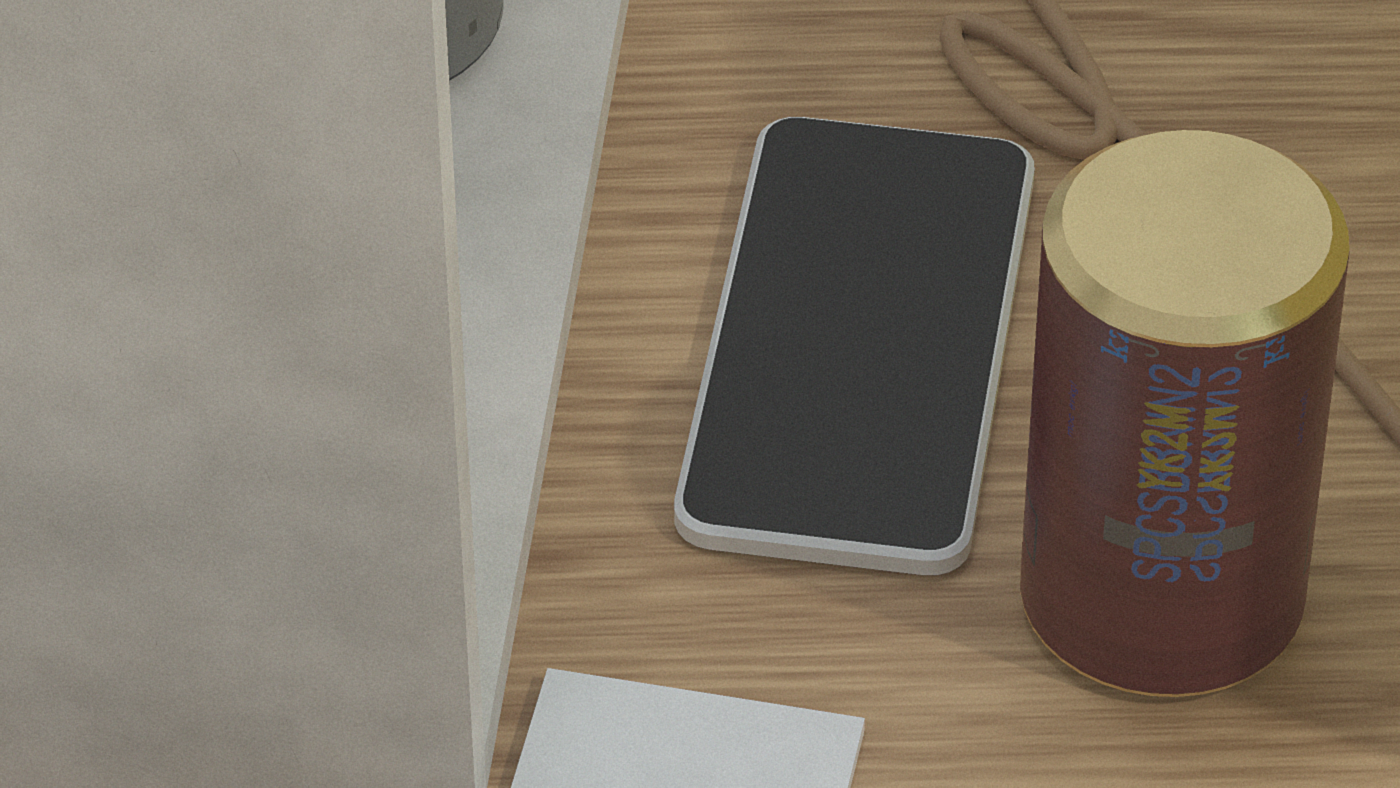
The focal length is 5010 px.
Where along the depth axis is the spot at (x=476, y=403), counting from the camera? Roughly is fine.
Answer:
Roughly 119 centimetres.
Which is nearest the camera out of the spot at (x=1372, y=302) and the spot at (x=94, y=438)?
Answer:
The spot at (x=94, y=438).
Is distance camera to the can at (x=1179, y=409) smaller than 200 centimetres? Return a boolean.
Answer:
True
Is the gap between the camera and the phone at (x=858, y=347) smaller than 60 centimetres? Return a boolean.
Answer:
False
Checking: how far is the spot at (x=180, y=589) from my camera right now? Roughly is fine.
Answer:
Roughly 106 centimetres.
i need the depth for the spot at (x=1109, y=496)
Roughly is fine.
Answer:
Roughly 110 centimetres.
